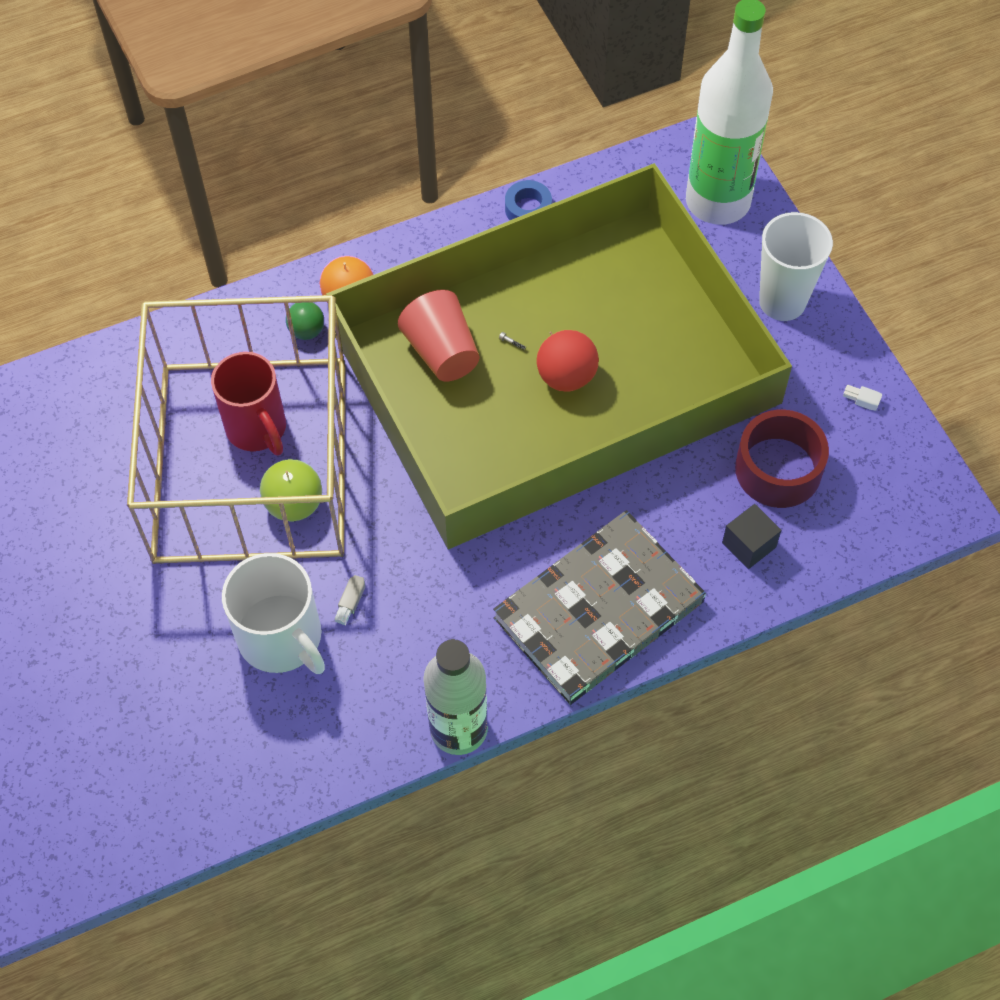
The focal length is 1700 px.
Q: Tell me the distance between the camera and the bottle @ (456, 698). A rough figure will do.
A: 1.5 metres
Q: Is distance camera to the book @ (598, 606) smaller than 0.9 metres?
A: no
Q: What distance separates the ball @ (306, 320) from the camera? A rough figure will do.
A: 1.8 metres
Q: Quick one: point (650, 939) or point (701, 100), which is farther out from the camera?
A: point (650, 939)
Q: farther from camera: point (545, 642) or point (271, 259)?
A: point (271, 259)
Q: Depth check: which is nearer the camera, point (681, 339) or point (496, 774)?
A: point (681, 339)
